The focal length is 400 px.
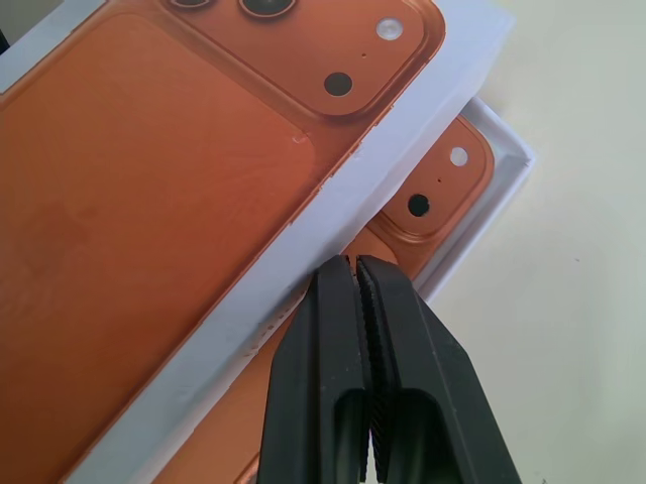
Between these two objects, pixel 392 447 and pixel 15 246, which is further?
pixel 15 246

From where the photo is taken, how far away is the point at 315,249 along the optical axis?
0.085 metres

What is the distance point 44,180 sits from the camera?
0.086 m

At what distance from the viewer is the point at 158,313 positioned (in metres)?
0.079

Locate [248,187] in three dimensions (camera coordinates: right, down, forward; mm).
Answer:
(-15, -12, 87)

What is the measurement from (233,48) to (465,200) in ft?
0.258

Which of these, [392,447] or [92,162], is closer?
[392,447]

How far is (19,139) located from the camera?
89mm

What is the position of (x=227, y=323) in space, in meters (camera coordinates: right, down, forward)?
(-0.018, 0.016, 0.080)

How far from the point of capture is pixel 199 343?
0.078m

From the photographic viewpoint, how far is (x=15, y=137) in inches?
3.52

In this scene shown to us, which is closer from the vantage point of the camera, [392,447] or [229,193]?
[392,447]

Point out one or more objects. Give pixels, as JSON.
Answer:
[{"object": "white box", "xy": [510, 151]}, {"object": "phone", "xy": [435, 187]}]

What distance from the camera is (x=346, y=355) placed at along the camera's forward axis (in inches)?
2.45

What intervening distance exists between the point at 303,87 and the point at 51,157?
0.192 feet

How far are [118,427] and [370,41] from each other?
0.098m

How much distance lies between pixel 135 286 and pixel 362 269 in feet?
0.153

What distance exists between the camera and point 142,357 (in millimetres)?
77
